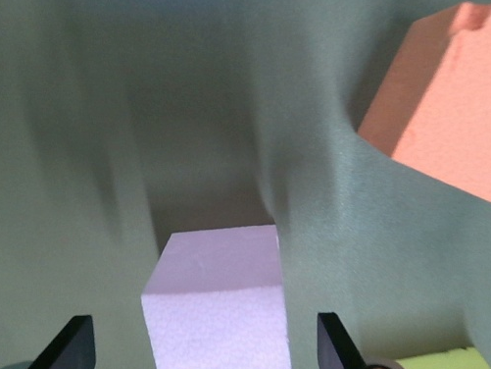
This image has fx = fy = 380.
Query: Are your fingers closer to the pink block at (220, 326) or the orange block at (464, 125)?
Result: the pink block
